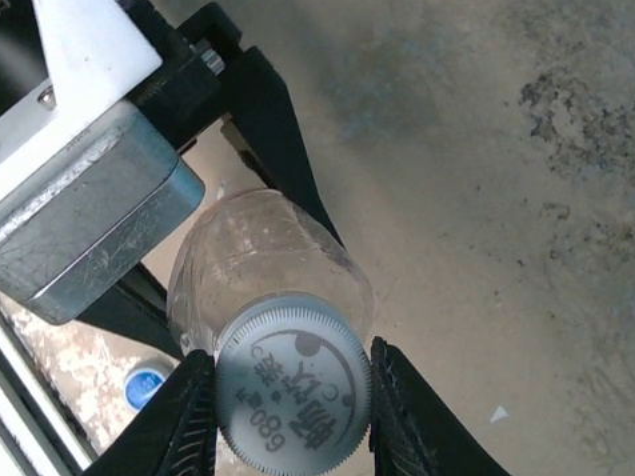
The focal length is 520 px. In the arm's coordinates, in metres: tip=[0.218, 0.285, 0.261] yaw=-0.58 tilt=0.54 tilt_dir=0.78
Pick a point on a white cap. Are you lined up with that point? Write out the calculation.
White cap: at (292, 363)
Where the gripper would land: (293, 375)
Offset right in the picture ≈ -0.001 m
Offset up in the picture ≈ 0.004 m
Picture right, in the arm's axes = (cos(yaw), sin(yaw)) = (cos(-0.58), sin(-0.58)) = (0.836, -0.548)
Picture up, in the arm's axes = (-sin(yaw), cos(yaw)) = (0.548, 0.836)
Move = offset right × picture right + offset up × picture up = -0.001 × (0.836, -0.548) + 0.004 × (0.548, 0.836) = (0.001, 0.004) m
Goal = tip + move = (0.218, 0.285) + (0.001, 0.004) = (0.219, 0.289) m
Distance to move = √(0.001² + 0.004²) = 0.004 m
Lined up (within 0.02 m)? 0.004 < 0.02, so yes
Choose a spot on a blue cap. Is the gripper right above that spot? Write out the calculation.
Blue cap: at (144, 380)
Where the gripper would land: (293, 375)
Offset right in the picture ≈ -0.066 m
Offset up in the picture ≈ -0.071 m
Picture right, in the arm's axes = (cos(yaw), sin(yaw)) = (cos(-0.58), sin(-0.58)) = (0.836, -0.548)
Picture up, in the arm's axes = (-sin(yaw), cos(yaw)) = (0.548, 0.836)
Move = offset right × picture right + offset up × picture up = -0.066 × (0.836, -0.548) + (-0.071) × (0.548, 0.836) = (-0.094, -0.023) m
Goal = tip + move = (0.218, 0.285) + (-0.094, -0.023) = (0.124, 0.262) m
Distance to move = √((-0.094)² + (-0.023)²) = 0.097 m
Lined up (within 0.02 m)? 0.097 ≥ 0.02, so no
